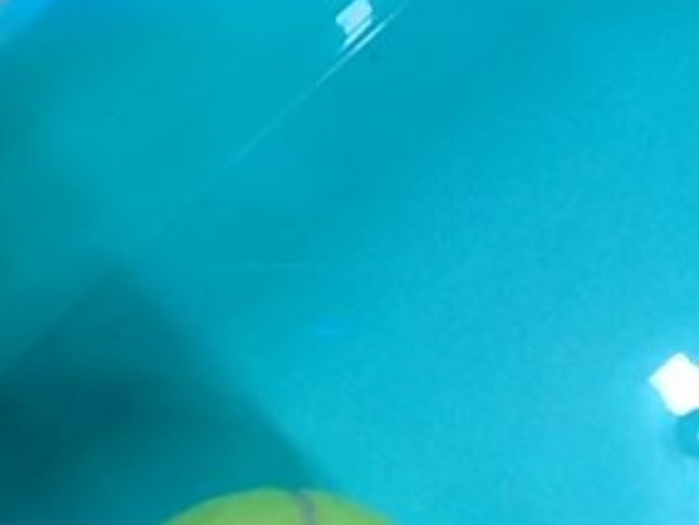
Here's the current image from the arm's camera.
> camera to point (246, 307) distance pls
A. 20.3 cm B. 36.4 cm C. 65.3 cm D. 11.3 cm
A
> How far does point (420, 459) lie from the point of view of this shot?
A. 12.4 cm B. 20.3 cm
B
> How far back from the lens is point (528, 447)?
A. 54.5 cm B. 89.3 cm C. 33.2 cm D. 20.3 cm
D
